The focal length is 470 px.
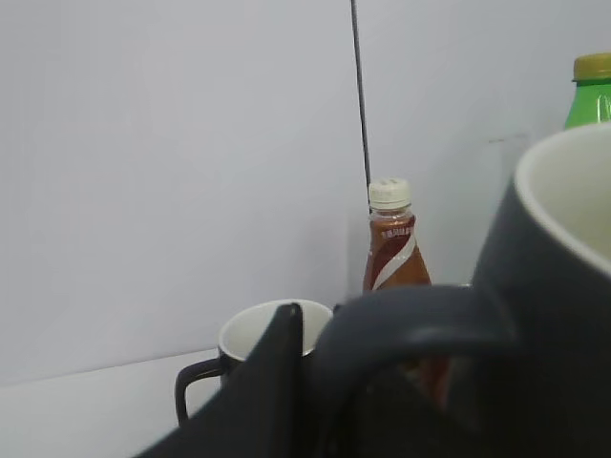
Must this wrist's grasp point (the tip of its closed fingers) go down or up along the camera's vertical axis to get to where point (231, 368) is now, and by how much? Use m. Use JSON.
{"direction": "down", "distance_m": 0.062}

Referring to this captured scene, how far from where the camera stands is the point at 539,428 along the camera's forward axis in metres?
0.081

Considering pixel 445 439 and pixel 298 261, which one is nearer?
pixel 445 439

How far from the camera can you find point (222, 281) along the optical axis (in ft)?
1.509

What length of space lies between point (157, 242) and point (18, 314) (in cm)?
14.3

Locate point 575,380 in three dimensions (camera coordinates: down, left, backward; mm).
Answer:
(26, -42, -74)

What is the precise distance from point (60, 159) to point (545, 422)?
1.385ft

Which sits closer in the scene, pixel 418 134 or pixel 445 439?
pixel 445 439

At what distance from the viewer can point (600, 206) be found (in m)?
0.119

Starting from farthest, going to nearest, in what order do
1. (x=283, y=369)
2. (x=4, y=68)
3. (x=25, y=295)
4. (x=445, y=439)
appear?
(x=25, y=295)
(x=4, y=68)
(x=283, y=369)
(x=445, y=439)

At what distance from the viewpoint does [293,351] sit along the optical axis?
0.092 m

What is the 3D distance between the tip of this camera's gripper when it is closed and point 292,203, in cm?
33.3

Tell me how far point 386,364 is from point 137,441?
0.339 meters

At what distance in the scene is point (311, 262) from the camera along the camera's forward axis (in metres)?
0.468

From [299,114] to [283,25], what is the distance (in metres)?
0.077

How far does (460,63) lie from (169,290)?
1.144 ft

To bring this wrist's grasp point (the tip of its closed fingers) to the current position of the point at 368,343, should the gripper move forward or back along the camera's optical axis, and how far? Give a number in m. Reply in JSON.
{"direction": "back", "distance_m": 0.037}

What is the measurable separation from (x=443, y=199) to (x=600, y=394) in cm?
41.2

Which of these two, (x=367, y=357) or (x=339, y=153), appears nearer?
(x=367, y=357)

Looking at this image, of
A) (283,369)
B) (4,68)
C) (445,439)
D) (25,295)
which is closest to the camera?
(445,439)

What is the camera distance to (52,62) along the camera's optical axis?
389 mm

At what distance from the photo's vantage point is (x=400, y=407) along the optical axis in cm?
7.4

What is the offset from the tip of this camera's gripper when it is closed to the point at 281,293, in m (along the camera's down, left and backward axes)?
(0.046, 0.027, -0.352)

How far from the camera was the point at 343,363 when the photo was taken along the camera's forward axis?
86mm

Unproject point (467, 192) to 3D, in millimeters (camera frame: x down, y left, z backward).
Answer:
(-21, -162, -472)

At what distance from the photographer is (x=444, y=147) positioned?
0.456 metres

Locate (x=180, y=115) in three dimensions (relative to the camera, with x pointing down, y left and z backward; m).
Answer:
(-0.085, 0.109, -0.414)
